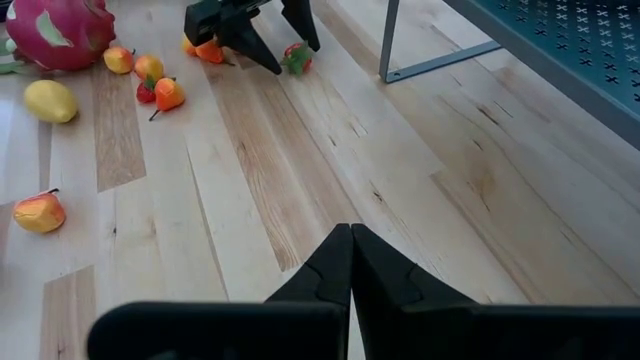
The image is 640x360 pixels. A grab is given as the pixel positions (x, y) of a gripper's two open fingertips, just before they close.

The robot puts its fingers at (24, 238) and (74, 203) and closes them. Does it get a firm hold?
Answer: Yes

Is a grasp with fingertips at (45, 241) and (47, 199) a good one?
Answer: Yes

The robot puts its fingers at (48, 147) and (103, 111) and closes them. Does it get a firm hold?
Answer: No

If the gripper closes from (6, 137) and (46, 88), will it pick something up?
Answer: No

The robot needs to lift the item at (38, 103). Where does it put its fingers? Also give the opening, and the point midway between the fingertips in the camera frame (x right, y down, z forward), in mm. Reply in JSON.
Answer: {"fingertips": [[31, 127], [87, 96]], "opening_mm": 64, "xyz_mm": [-291, -79, 358]}

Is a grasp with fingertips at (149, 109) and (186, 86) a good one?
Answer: Yes

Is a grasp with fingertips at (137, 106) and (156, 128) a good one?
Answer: No

